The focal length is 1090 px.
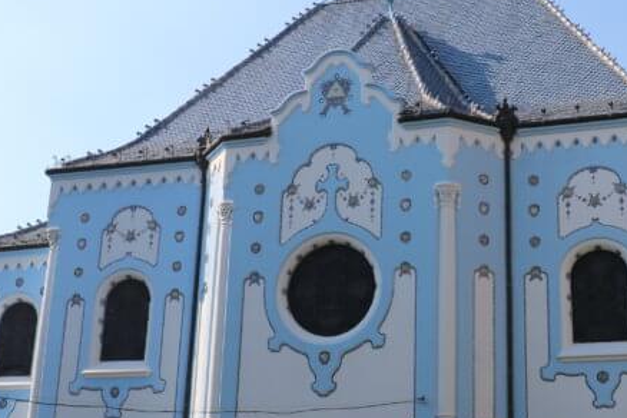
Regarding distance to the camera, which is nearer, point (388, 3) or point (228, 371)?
point (228, 371)

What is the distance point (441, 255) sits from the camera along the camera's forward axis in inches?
881

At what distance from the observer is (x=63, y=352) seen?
26.1 m

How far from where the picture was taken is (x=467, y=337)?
72.5 feet

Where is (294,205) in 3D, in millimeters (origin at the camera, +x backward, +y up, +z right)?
(-24303, 84, -412)

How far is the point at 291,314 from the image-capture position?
938 inches

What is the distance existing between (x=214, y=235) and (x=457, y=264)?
5.84 metres

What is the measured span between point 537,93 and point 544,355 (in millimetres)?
6329

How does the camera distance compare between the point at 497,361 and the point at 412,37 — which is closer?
the point at 497,361

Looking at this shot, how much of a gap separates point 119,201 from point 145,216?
0.84 metres

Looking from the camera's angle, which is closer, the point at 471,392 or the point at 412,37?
the point at 471,392

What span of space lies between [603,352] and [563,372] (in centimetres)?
91

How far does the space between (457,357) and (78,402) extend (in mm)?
9117

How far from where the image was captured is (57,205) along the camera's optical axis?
27.4 metres

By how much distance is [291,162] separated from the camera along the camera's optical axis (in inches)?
970

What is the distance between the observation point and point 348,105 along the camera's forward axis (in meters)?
24.5

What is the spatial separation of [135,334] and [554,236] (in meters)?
9.98

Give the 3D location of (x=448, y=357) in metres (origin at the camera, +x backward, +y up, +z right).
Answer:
(-21.73, -2.96, 2.71)

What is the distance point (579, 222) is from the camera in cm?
2281

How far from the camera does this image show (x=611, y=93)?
24.1 meters

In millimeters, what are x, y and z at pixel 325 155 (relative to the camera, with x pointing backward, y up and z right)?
(-24383, 1202, 283)
